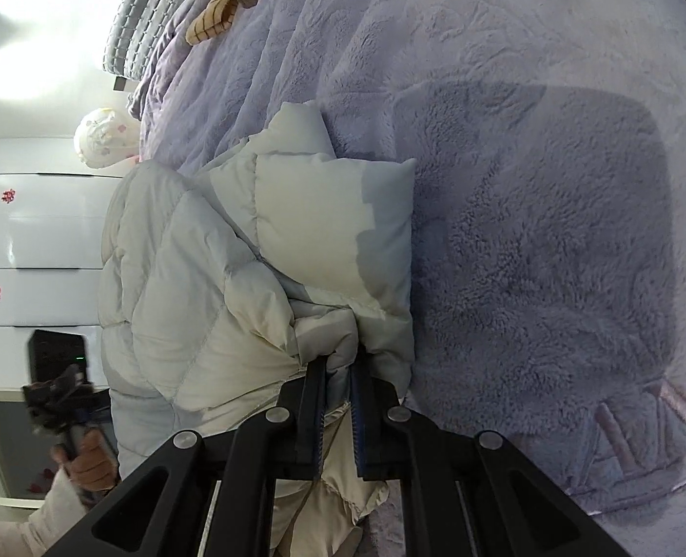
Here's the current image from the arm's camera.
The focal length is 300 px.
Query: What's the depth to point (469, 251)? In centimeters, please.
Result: Close to 10.0 cm.
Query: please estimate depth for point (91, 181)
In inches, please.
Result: I'd estimate 66.4 in.
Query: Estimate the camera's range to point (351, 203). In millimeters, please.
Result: Maybe 117 mm.
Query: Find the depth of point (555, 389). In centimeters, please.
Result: About 7.5 cm.
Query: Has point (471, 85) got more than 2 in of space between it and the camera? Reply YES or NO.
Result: YES.
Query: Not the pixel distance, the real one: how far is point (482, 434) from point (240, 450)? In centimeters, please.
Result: Close to 6.2 cm.
